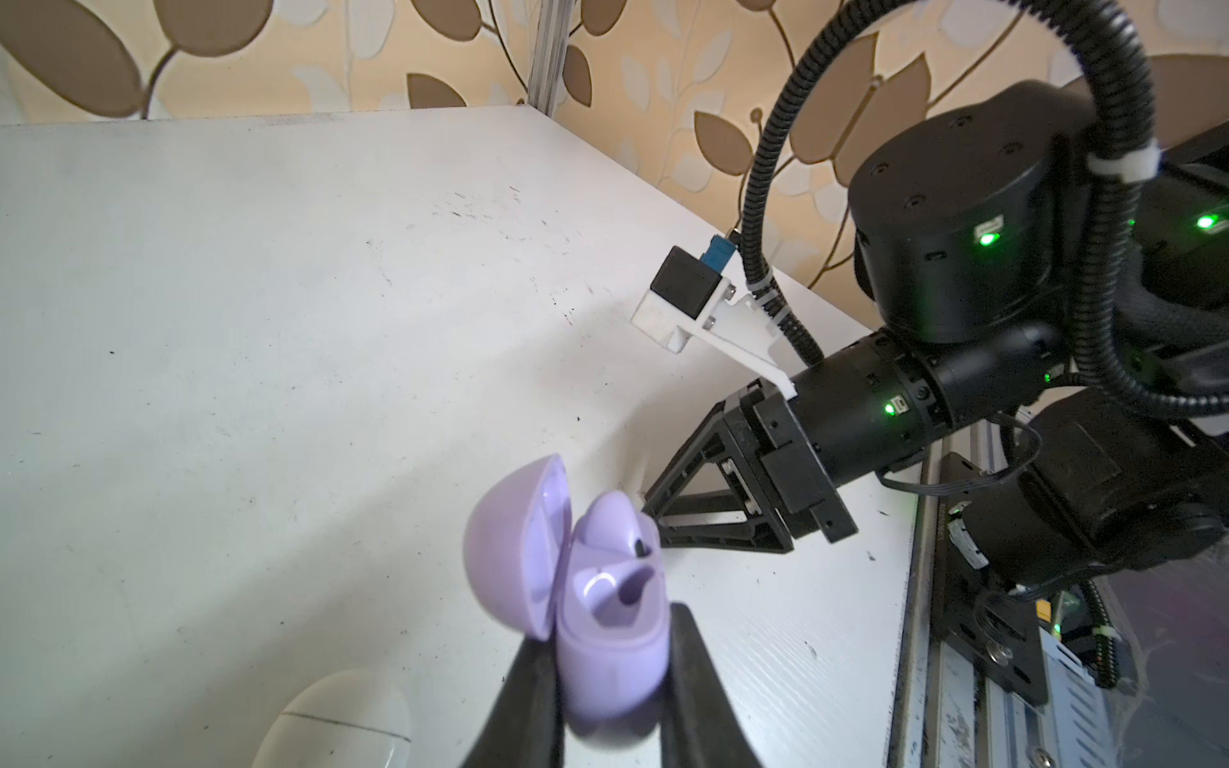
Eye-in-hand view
**Based on real dimensions, which is larger, the lid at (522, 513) or the lilac charging case at (578, 585)? Format: JSON**
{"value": "lilac charging case"}

**Could you work out how the lilac charging case at (578, 585) must move to reach the lid at (522, 513), in terms of the camera's left/right, up/down and forward/back? Use centimetres. No need to be exact. Use signs: + is right and down and forward. Format: JSON**
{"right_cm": -1, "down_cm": -1, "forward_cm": 0}

